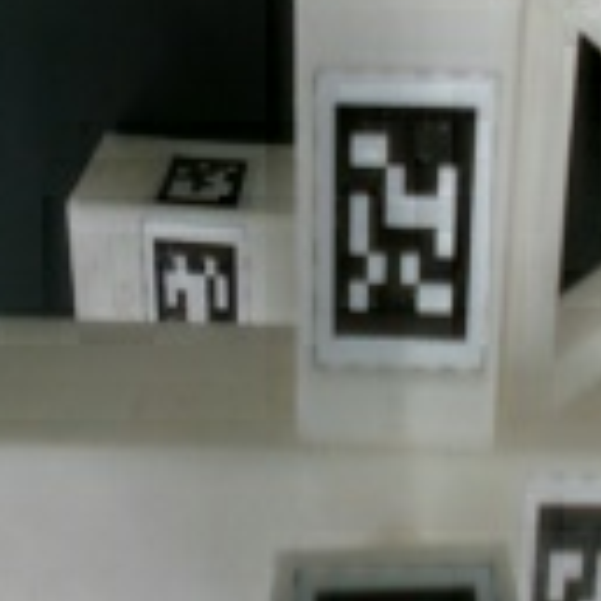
What is the depth value of point (x=416, y=34) (cm)? Answer: 10.2
Estimate the distance that separates point (x=421, y=398) and point (x=370, y=356). (Unit: cm) Answer: 0.9
Work out how far point (x=421, y=398) is from the camera's viewpoint. (Unit: cm) Answer: 11.3
Any idea how far point (x=416, y=34) is from point (x=267, y=444) (cm)? Answer: 4.2
What depth does the camera see point (x=267, y=444) at (cm)? Answer: 11.5
From where this photo was taken, how far away is point (x=524, y=556) (cm)? Answer: 11.7
Find the depth of point (x=556, y=496). (Unit: cm) Answer: 11.5
Find the real distance, not the image one, between point (x=524, y=556) and point (x=556, y=496). (Unit: cm) Answer: 0.8
